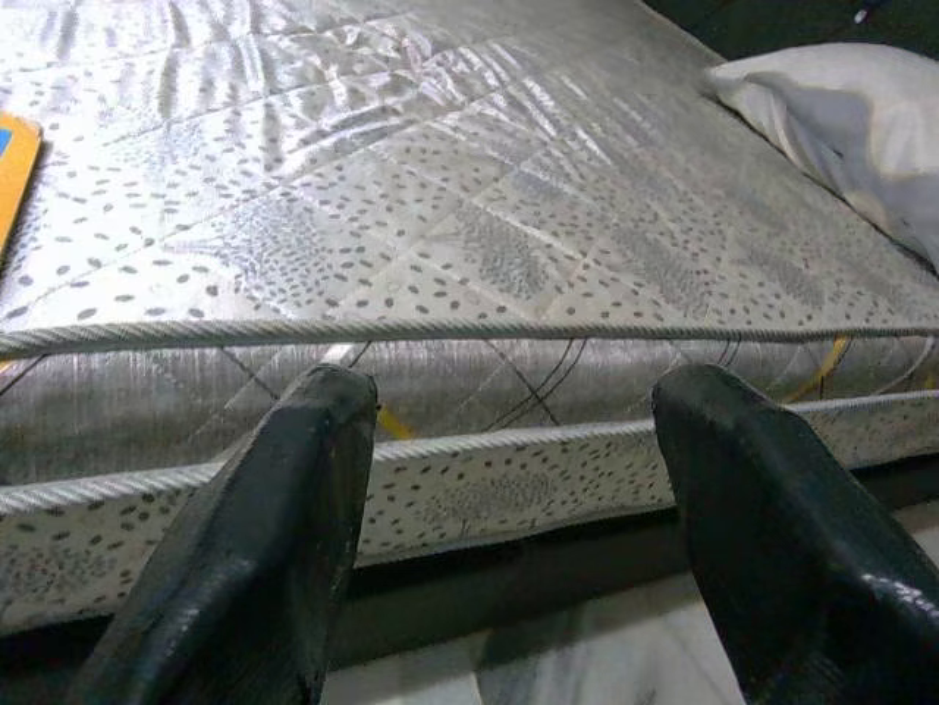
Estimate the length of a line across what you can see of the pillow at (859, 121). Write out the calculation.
Physical size ≈ 21.3 cm
Edge pixels: (817, 179), (911, 53)
Size in pixels = √((911 - 817)² + (179 - 53)²) = 157 px
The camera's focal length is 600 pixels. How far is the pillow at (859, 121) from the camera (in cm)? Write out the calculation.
Depth = focal length · physical size / size in pixels = 600 · 21.3 / 157 = 81.4 cm
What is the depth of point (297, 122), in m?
0.463
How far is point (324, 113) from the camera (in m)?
0.488
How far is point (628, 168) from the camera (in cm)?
62.0
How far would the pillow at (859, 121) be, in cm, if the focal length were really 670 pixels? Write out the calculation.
Depth = focal length · physical size / size in pixels = 670 · 21.3 / 157 = 90.9 cm
